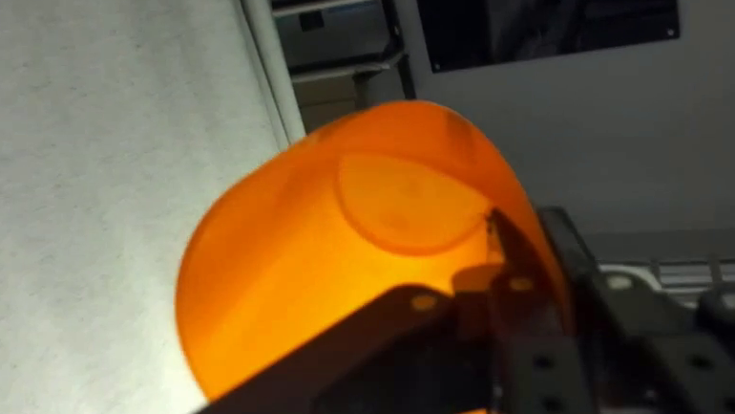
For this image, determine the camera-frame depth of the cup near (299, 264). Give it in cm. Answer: Roughly 18.0cm.
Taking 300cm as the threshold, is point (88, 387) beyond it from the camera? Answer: No
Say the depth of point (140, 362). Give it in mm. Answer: About 1802mm from the camera.
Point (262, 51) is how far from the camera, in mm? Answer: Looks like 2441mm.
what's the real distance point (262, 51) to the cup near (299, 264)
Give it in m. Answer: Close to 2.355m.
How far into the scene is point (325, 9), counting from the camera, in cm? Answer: Approximately 415.6cm.
